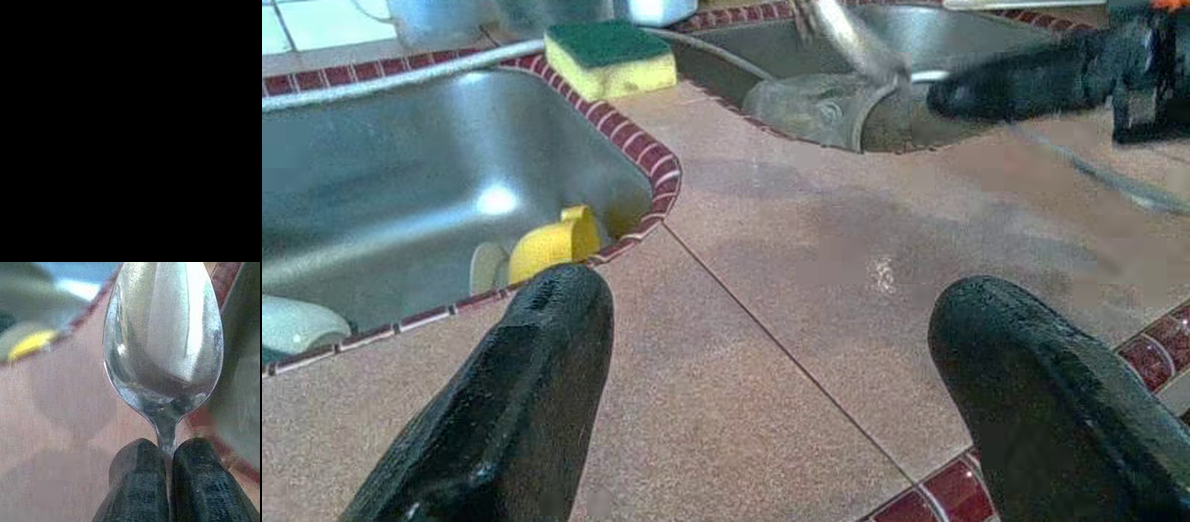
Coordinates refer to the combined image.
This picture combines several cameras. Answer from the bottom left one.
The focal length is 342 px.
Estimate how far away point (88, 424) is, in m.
0.17
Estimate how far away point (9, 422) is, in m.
0.17
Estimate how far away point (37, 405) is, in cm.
17.7
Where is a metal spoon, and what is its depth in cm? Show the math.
Pixel: (162, 325)
Edge pixels: (103, 346), (223, 346)
Size in the image = 223 − 103 = 120 px
Physical size ≈ 4.1 cm
Distance from the camera = focal length × physical size ÷ size in the image = 342 × 4.1 ÷ 120 = 11.7 cm
